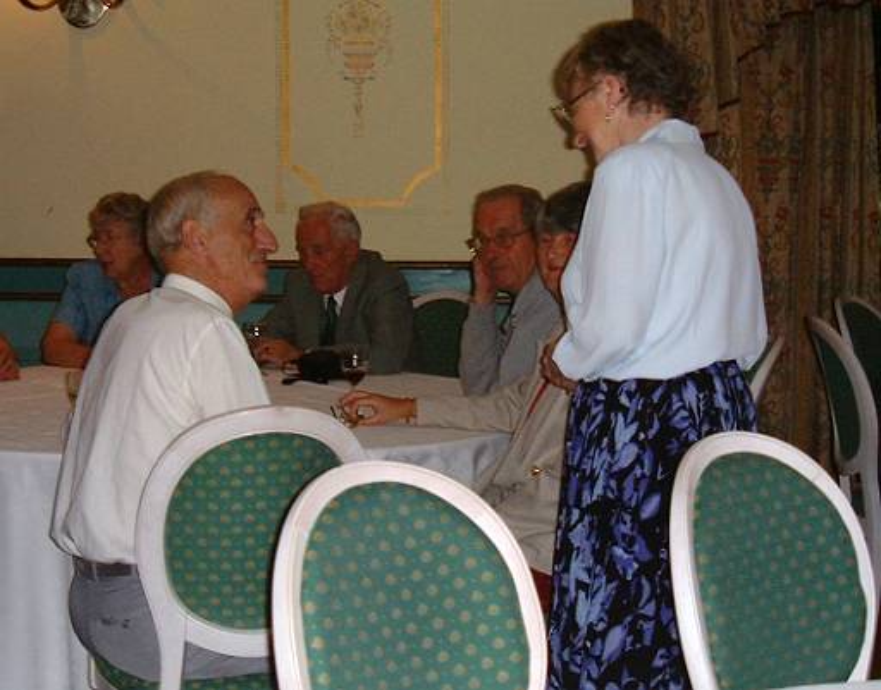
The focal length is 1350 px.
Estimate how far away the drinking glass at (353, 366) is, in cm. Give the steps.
Endpoints: (352, 346), (356, 385)
True size ≈ 9.9 cm
Apparent size = √((356 - 352)² + (385 - 346)²) = 39 px
Depth = focal length × true size / apparent size = 1350 × 9.9 / 39 = 342.7 cm
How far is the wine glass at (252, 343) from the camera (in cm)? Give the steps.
Endpoints: (258, 324), (263, 375)
True size ≈ 14.1 cm
Apparent size = √((263 - 258)² + (375 - 324)²) = 51 px
Depth = focal length × true size / apparent size = 1350 × 14.1 / 51 = 373.2 cm
